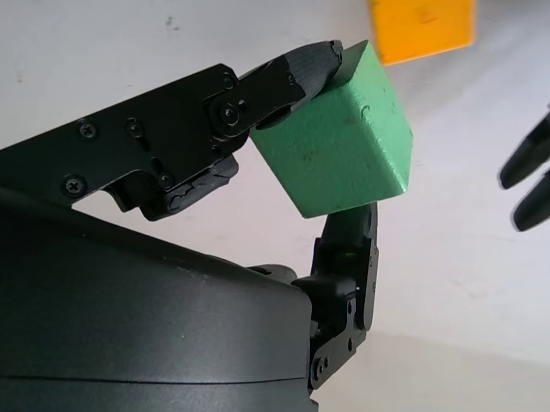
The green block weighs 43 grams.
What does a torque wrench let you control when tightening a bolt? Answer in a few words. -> The tightening torque applied
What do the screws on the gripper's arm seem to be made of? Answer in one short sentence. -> They seem to be made of metal.
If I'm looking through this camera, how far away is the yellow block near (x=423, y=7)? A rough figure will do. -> Around 0.19 metres
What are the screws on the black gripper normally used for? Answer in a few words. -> Fastening parts together
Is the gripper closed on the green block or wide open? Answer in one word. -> Closed
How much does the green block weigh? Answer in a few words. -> 43 grams
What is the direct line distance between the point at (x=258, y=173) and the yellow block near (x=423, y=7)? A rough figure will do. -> Around 0.27 metres
